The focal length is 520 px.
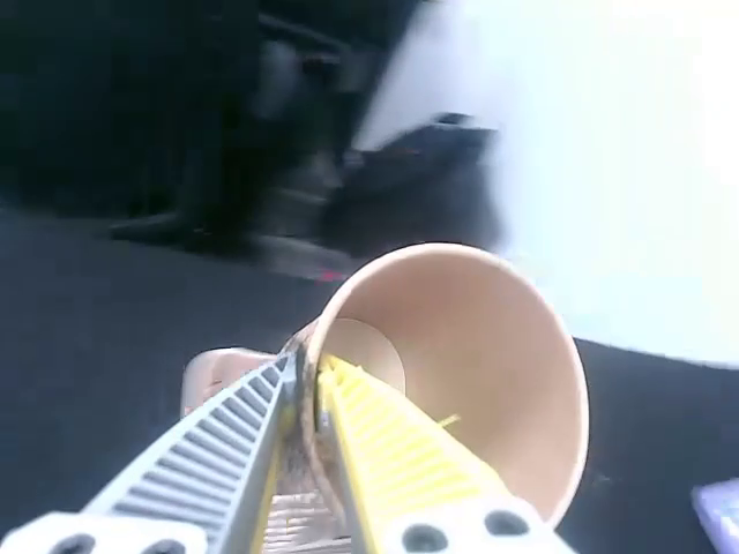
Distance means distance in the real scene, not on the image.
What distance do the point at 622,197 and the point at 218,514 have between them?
34.82 inches

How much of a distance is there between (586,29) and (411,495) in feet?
3.085

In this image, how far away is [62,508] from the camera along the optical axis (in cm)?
34.3

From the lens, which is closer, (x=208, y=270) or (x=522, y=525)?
(x=522, y=525)

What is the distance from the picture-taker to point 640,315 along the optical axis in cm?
82.4

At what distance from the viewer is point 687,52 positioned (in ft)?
2.386

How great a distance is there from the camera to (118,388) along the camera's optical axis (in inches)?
16.11

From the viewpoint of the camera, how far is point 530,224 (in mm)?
966

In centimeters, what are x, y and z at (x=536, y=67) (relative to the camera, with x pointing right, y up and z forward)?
(31.8, 35.7, 93.1)

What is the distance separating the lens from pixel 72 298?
17.67 inches

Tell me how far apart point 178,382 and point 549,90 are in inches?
31.23

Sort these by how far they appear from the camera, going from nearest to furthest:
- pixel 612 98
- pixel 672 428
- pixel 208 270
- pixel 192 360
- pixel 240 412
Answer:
pixel 240 412 → pixel 192 360 → pixel 208 270 → pixel 672 428 → pixel 612 98

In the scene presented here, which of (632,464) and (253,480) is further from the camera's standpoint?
(632,464)

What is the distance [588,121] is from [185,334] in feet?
2.399

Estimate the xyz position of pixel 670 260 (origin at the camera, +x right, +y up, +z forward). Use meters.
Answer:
(0.468, 0.014, 0.785)

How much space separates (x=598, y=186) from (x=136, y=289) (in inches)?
28.53

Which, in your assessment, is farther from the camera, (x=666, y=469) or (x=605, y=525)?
(x=666, y=469)

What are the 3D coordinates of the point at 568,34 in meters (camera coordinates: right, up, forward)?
(0.352, 0.390, 0.872)

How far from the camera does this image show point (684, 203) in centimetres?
76.2

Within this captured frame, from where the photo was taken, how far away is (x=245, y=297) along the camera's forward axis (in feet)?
1.681

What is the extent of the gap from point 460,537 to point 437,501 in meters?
0.011

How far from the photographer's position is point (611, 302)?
0.858 meters

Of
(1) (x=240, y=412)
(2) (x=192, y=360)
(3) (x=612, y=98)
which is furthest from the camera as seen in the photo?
(3) (x=612, y=98)
